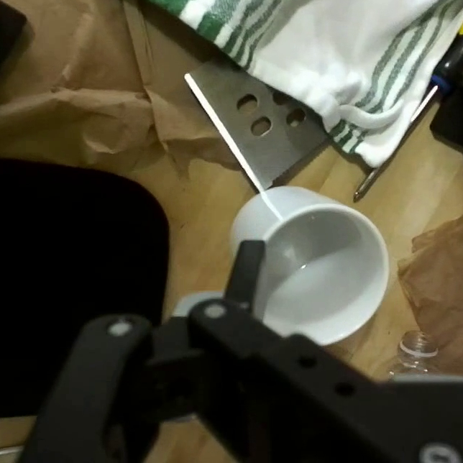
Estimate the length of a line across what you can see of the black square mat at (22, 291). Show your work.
Real size ~ 16.5 cm
Edges: (14, 416), (32, 162)
Size in pixels = sqrt((32 - 14)**2 + (416 - 162)**2) = 255 px
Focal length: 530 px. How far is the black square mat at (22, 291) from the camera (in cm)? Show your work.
Distance = focal length * real size / size in pixels = 530 * 16.5 / 255 = 34.3 cm
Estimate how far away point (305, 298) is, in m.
0.331
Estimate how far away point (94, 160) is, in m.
0.315
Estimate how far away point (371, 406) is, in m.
0.079
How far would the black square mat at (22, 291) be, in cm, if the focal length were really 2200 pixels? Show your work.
Distance = focal length * real size / size in pixels = 2200 * 16.5 / 255 = 142.4 cm
